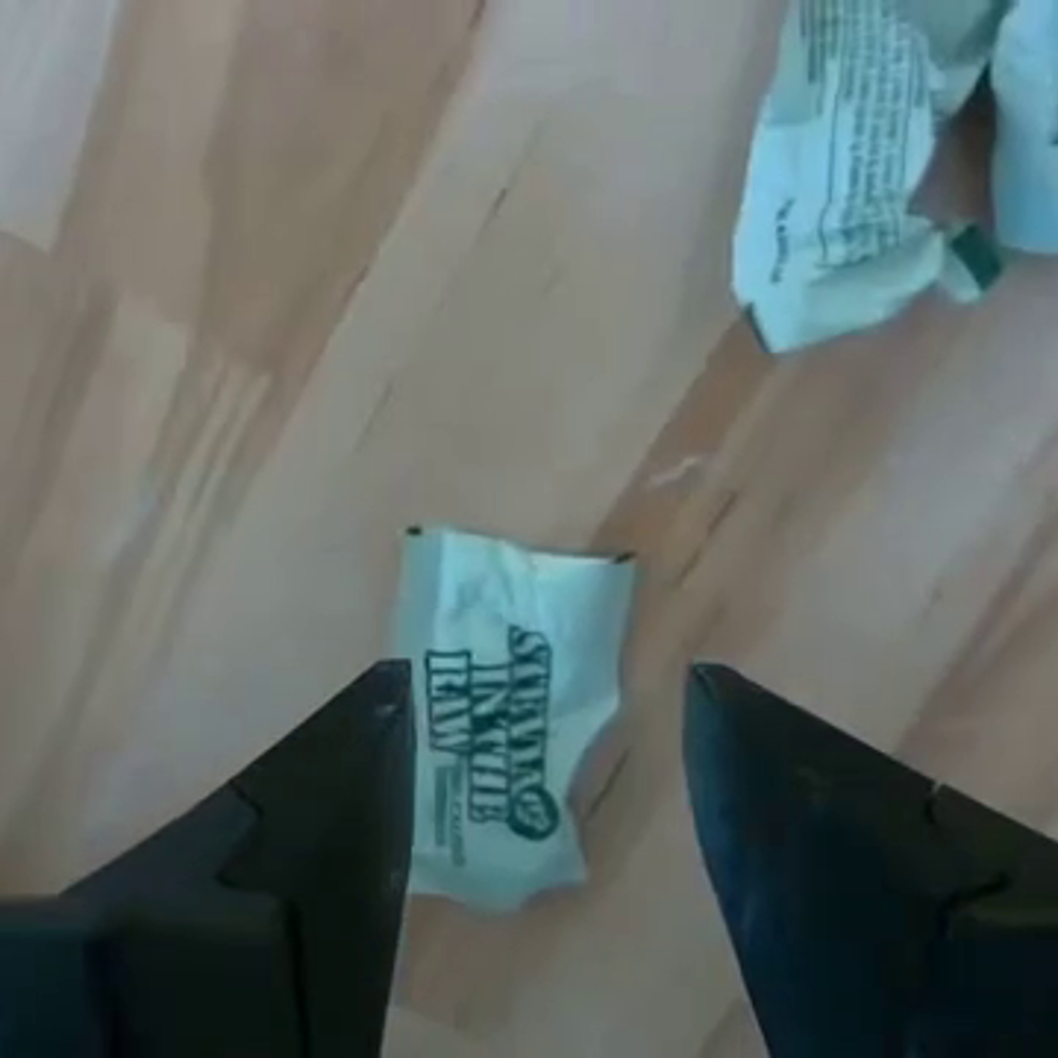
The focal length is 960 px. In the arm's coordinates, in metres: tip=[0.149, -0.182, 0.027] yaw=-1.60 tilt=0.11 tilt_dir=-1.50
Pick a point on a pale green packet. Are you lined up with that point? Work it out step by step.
Pale green packet: pixel (506, 612)
Going straight down, the gripper lands at: (523, 624)
Offset right in the image ≈ -0.002 m
Offset up in the image ≈ 0.001 m
Image right, in the arm's axes = (cos(yaw), sin(yaw)) = (cos(-1.60), sin(-1.60)) = (-0.029, -1.000)
Image up, in the arm's axes = (-sin(yaw), cos(yaw)) = (1.000, -0.029)
Move = offset right × image right + offset up × image up = -0.002 × (-0.029, -1.000) + 0.001 × (1.000, -0.029) = (0.001, 0.002) m
New position = tip + move = (0.149, -0.182) + (0.001, 0.002) = (0.150, -0.180) m
Distance to move = √(0.001² + 0.002²) = 0.002 m
Lined up (within 0.02 m)? 0.002 < 0.02, so yes
